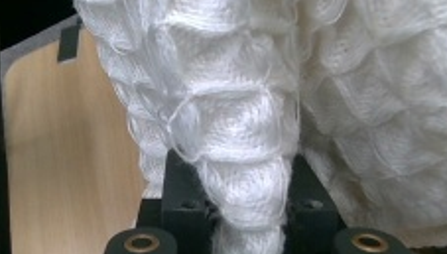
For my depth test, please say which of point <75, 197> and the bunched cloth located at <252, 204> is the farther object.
point <75, 197>
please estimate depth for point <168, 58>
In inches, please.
about 2.9in
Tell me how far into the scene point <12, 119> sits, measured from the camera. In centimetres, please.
about 39.1cm
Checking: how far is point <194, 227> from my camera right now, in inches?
about 3.0in
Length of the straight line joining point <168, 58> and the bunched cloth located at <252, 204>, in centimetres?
about 3.0cm
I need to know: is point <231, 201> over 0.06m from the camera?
yes
